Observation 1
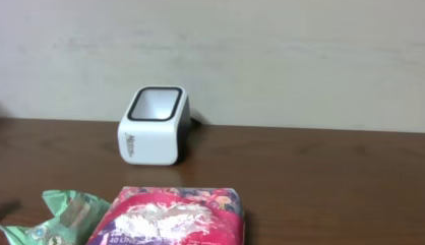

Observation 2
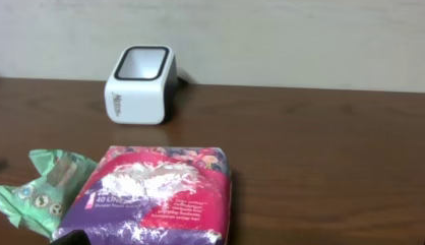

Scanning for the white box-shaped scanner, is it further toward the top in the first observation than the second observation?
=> No
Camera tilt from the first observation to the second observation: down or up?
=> Down
